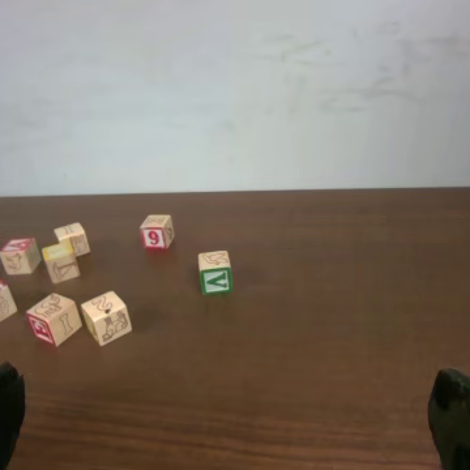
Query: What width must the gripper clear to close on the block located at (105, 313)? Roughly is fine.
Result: about 4 cm
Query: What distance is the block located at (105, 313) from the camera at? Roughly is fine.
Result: about 35 cm
